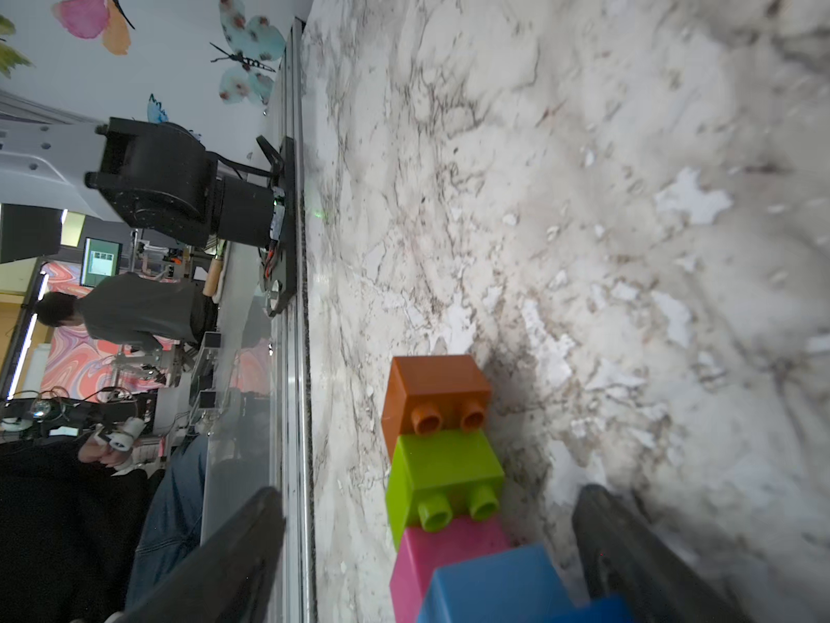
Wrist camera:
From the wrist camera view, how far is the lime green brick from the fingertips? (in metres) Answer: 0.009
